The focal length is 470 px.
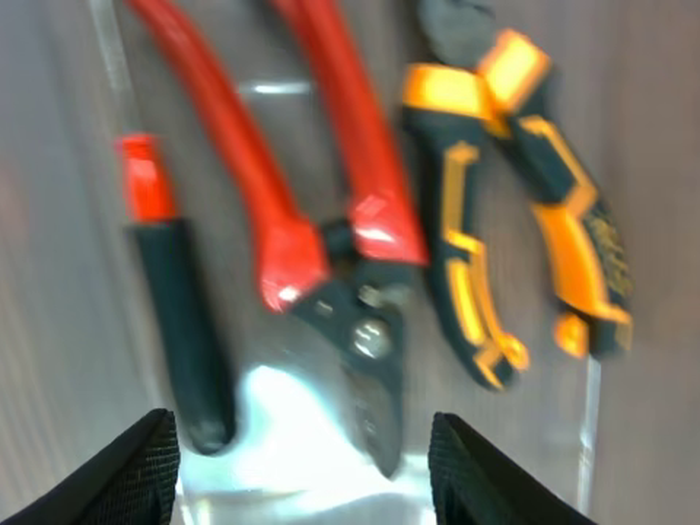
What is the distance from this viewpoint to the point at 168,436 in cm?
8.7

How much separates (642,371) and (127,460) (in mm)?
189

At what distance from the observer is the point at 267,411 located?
169 millimetres

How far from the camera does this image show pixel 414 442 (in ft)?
0.600

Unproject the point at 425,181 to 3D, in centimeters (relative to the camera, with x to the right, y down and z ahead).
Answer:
(2.1, -2.3, 13.7)

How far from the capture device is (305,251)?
0.132 metres

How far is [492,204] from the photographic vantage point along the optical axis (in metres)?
0.158

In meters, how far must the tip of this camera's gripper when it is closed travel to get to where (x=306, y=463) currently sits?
0.093

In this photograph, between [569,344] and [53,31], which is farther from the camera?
[569,344]

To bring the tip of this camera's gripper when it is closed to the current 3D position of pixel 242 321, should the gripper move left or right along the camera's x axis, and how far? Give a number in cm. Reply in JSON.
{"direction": "left", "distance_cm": 2.7}

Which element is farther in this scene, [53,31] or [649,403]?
[649,403]

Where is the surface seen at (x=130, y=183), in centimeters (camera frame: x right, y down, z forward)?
(-6.6, -2.4, 13.6)

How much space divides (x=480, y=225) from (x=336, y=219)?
48mm

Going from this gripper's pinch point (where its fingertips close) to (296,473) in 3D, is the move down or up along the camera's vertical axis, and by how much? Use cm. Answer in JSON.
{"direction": "down", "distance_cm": 4.6}

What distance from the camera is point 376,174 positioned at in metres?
0.130

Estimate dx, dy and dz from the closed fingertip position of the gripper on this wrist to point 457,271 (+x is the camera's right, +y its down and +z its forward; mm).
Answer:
(39, -32, 42)

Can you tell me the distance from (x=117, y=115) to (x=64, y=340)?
7.6cm

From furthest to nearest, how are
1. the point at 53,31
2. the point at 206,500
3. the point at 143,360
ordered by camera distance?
the point at 206,500
the point at 143,360
the point at 53,31

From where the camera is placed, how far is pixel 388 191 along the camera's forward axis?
132 mm

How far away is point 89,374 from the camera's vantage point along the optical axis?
154mm

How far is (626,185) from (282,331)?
0.408ft

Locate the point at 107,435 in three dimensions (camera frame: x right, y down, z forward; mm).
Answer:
(-87, 62, 162)

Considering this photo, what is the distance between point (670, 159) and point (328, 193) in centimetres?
11.3

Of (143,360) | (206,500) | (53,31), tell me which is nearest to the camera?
(53,31)

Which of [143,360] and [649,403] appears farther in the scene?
[649,403]

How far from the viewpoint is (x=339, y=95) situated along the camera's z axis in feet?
0.406

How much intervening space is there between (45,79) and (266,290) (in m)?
0.087
